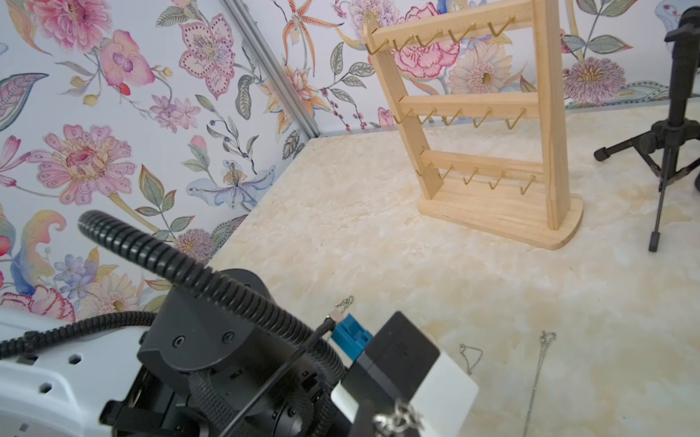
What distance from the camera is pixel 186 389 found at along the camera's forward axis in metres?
0.183

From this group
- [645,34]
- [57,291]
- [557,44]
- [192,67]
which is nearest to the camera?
[557,44]

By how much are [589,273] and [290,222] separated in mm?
576

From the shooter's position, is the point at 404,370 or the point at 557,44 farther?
the point at 557,44

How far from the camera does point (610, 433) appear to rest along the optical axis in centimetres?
27.7

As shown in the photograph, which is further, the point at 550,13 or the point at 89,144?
the point at 89,144

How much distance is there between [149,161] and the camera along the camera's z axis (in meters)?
0.784

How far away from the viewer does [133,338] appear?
233 mm

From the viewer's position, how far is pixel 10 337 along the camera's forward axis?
218 mm

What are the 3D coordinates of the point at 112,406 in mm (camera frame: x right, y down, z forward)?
(-136, 102, 209)

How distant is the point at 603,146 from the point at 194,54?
0.850m

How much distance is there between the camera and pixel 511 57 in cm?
59.6

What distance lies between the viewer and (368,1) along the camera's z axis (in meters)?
0.683

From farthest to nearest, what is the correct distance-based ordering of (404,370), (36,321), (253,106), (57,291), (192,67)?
(253,106) → (192,67) → (57,291) → (36,321) → (404,370)

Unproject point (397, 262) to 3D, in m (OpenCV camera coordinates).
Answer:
(0.078, 0.065, 0.538)

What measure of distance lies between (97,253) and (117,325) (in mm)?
601

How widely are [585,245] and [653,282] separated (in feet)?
0.260

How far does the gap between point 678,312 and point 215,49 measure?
0.972 meters

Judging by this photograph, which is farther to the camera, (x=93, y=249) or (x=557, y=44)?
(x=93, y=249)

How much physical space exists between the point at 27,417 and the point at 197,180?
2.299ft

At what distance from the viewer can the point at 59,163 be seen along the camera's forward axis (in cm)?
68.2

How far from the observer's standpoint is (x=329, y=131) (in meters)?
1.034

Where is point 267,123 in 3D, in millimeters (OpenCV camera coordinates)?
(-222, -244, 979)
